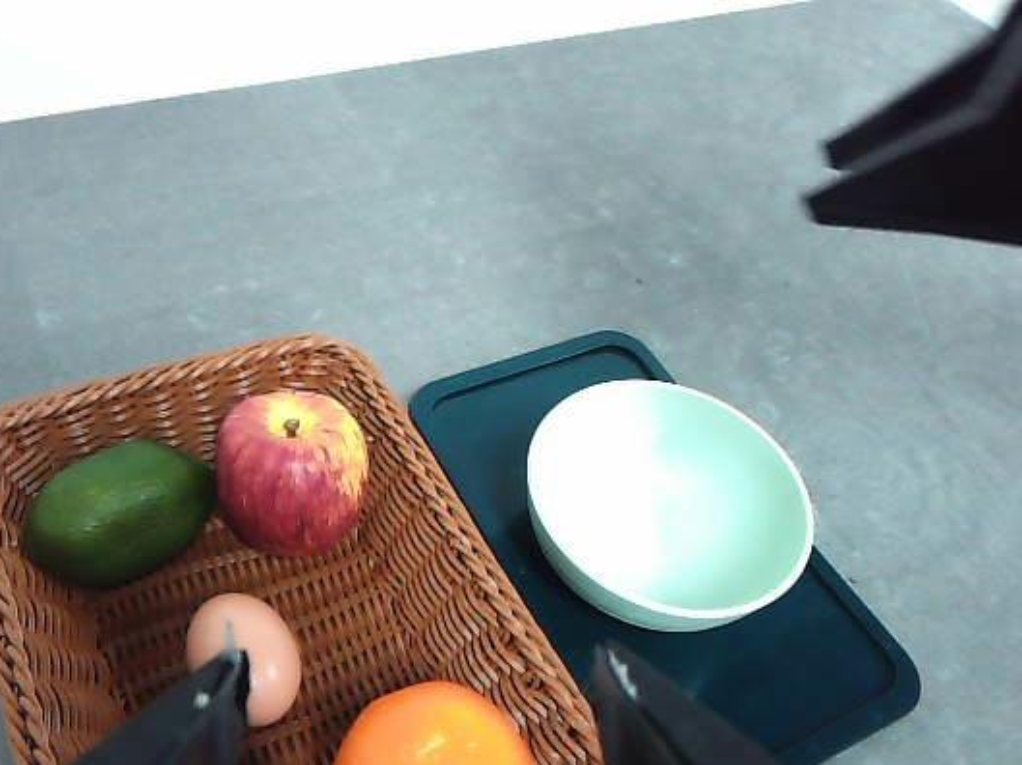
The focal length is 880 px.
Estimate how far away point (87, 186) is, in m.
0.604
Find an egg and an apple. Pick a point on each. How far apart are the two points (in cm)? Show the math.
Egg: at (259, 632), depth: about 36.4 cm
Apple: at (290, 449), depth: about 38.1 cm
Difference in the image plane: about 7.7 cm
Depth difference = 38.1 - 36.4 = 1.7 cm
Total distance = sqrt(difference in the image plane^2 + depth difference^2) = sqrt(7.7^2 + 1.7^2) = 7.9 cm
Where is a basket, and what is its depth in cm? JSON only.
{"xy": [410, 603], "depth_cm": 41.2}
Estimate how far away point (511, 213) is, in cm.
64.2
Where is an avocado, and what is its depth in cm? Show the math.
Position in the image: (118, 512)
Edges: (31, 557), (210, 467)
Span in the image = sqrt((210 - 31)^2 + (557 - 467)^2) = 200 px
Real span: about 8.5 cm
Depth = focal length * real span / span in the image = 880 * 8.5 / 200 = 37.4 cm
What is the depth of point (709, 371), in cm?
56.5
